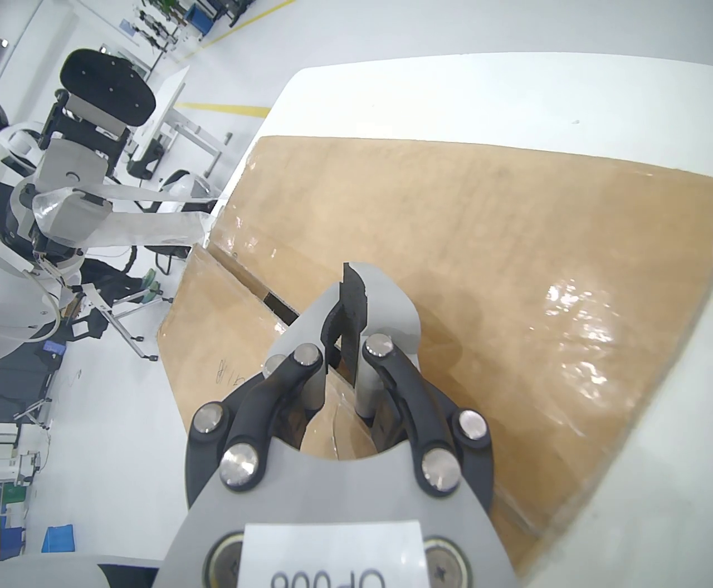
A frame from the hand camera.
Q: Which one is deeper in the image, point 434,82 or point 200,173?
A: Point 200,173 is further.
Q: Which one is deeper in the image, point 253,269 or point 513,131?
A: Point 513,131 is further.
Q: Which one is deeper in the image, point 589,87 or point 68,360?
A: Point 68,360 is further.
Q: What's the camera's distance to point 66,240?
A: 14.6 cm from the camera.
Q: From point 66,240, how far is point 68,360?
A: My estimate is 489.8 cm.
